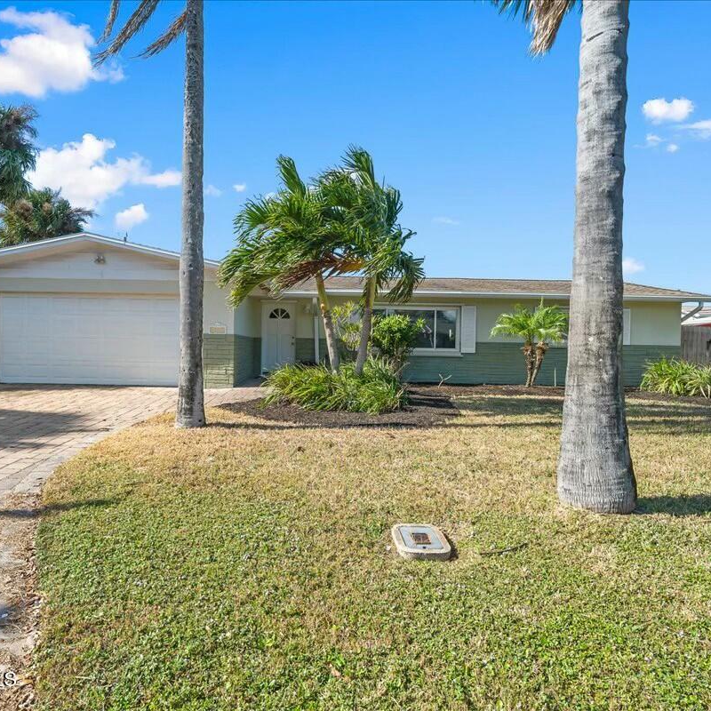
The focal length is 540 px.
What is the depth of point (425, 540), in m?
3.520
